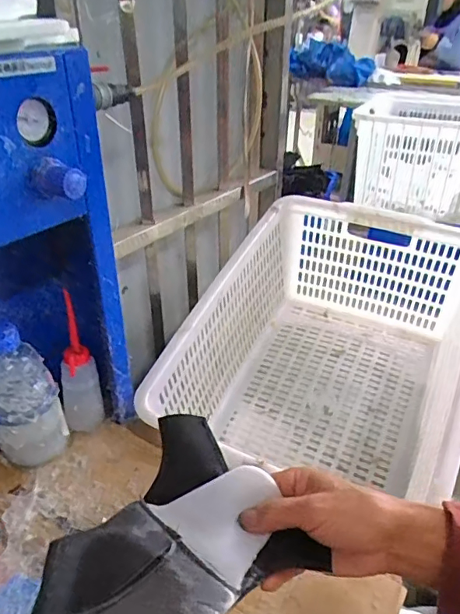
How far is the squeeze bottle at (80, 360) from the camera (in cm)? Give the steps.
Endpoints: (64, 288), (88, 433)
Actual span ≈ 18.5 cm
Span in the image = √((88 - 64)² + (433 - 288)²) = 147 px
Focal length ≈ 510 px
Distance from the camera = focal length · actual span / span in the image = 510 · 18.5 / 147 = 64.2 cm
